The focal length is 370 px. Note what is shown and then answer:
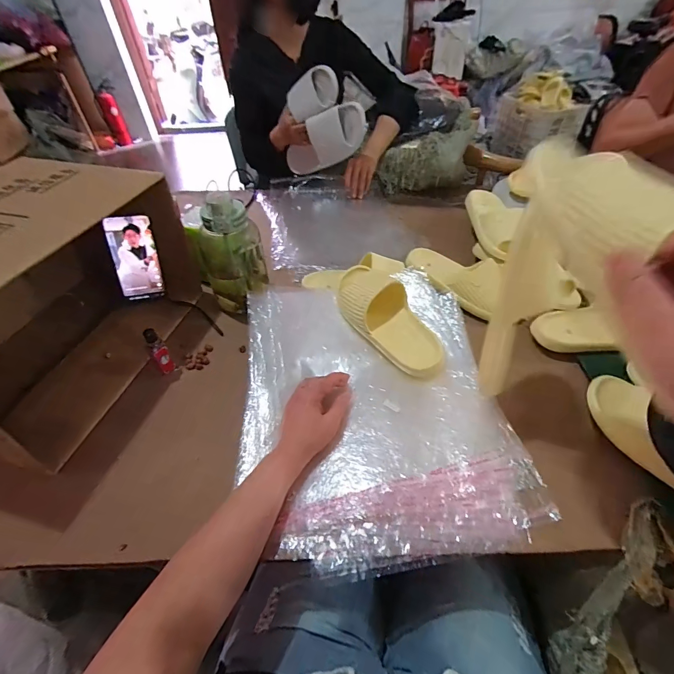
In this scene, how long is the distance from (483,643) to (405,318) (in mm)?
436

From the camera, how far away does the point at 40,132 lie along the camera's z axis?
2.04 m

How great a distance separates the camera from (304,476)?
0.47m

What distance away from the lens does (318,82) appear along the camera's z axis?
91.4 cm

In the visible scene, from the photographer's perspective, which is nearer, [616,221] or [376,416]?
[616,221]

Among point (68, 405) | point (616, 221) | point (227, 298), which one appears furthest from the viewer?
point (227, 298)

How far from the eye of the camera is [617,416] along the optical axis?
495 millimetres

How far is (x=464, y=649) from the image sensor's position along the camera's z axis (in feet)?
1.45

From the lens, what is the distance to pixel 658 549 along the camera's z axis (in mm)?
418

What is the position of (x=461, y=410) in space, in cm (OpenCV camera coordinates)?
(17.0, 10.0, 50.0)

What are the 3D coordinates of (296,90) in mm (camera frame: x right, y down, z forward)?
(-103, -626, 930)

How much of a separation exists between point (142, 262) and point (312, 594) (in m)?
0.60

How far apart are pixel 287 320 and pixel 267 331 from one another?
0.130 feet

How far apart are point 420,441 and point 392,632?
266 mm

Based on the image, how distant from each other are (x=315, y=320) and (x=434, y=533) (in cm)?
36.1

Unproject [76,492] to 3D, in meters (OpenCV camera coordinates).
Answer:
(-0.367, 0.220, 0.516)

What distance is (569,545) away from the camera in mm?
419

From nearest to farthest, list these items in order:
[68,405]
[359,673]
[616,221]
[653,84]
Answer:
[616,221] → [359,673] → [68,405] → [653,84]

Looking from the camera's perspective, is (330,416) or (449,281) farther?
(449,281)

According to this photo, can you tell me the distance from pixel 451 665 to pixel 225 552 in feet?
1.00

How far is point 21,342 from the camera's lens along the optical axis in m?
0.67

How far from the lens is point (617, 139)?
3.226 ft

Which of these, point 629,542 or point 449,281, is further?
point 449,281
